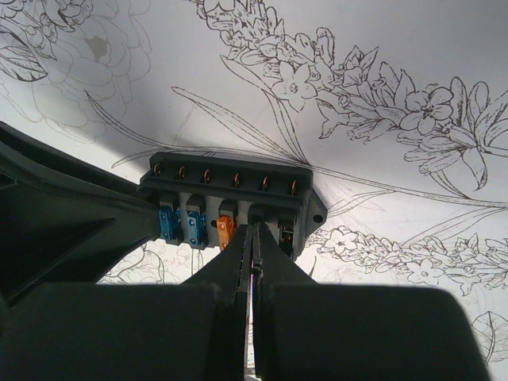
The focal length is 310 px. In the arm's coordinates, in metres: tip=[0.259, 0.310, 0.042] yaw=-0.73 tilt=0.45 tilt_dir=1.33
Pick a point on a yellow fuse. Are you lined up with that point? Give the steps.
Yellow fuse: at (226, 226)
Where the gripper would land: (250, 216)
Error right in the image ~ -0.011 m
Error up in the image ~ -0.003 m
Image right, in the arm's axes = (cos(yaw), sin(yaw)) = (cos(-0.73), sin(-0.73)) = (0.745, -0.667)
Image up, in the arm's axes = (-sin(yaw), cos(yaw)) = (0.667, 0.745)
Move = error right * image right + error up * image up = -0.011 * (0.745, -0.667) + (-0.003) * (0.667, 0.745) = (-0.010, 0.005) m
New position = tip + move = (0.259, 0.310) + (-0.010, 0.005) = (0.249, 0.315) m
Distance to move = sqrt((-0.010)**2 + 0.005**2) = 0.011 m
Lined up (within 0.02 m)? 0.011 < 0.02, so yes
